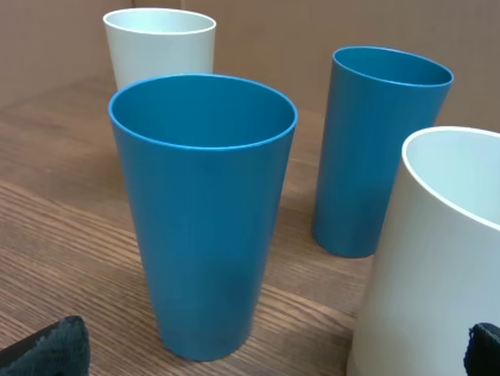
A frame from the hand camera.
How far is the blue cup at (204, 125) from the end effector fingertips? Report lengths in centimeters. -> About 16.8 cm
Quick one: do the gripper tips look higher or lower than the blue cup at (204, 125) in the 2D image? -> Lower
